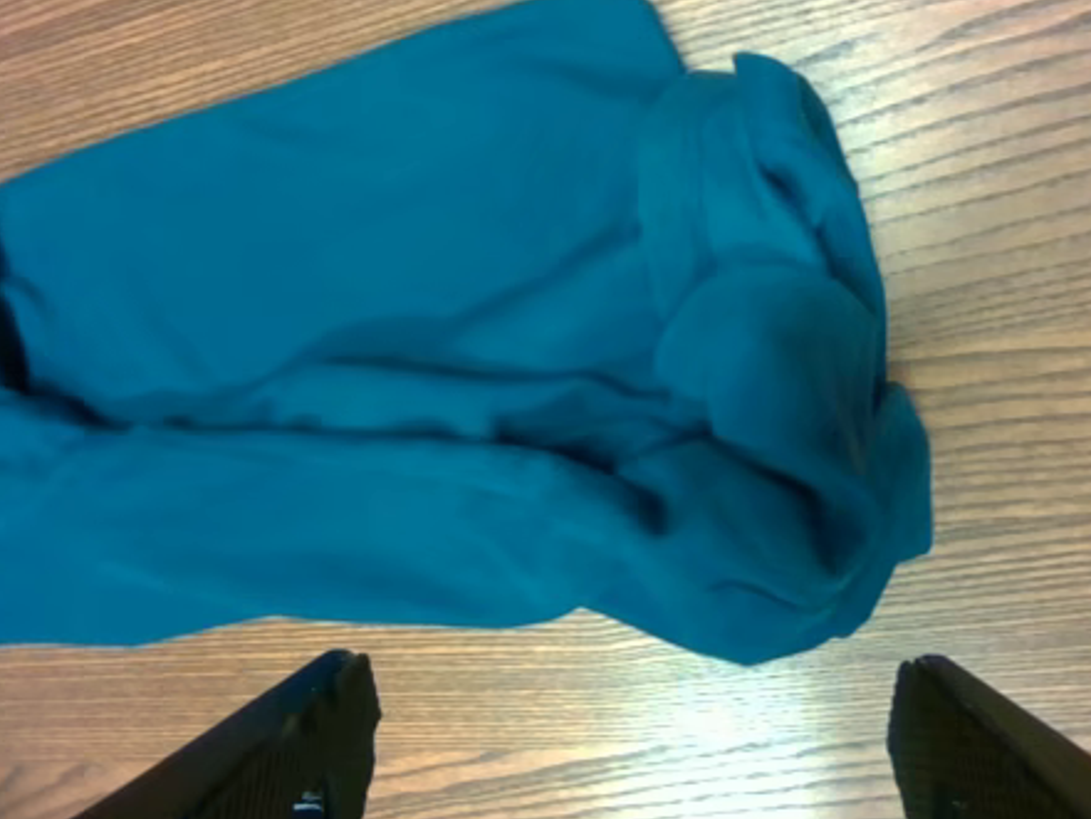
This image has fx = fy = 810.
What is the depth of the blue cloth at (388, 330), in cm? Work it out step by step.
True span ~ 25.0 cm
Edge pixels: (388, 48), (388, 622)
Span in the image = 622 - 48 = 574 px
Depth = focal length * true span / span in the image = 810 * 25.0 / 574 = 35.3 cm
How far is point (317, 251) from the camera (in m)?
0.356
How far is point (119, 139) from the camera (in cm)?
36.7
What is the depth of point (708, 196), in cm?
29.3
